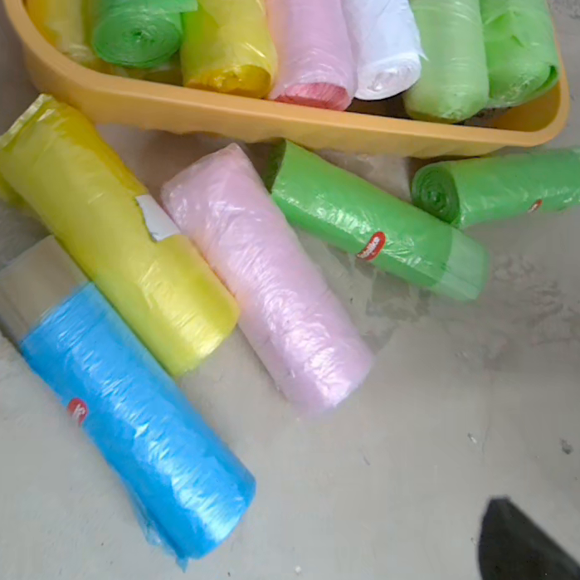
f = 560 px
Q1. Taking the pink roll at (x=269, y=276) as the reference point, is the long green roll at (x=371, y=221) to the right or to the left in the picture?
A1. right

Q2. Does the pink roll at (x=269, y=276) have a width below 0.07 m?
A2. yep

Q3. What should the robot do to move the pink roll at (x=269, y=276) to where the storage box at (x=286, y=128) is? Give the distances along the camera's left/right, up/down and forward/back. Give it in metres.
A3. 0.010 m to the right, 0.070 m up and 0.013 m forward

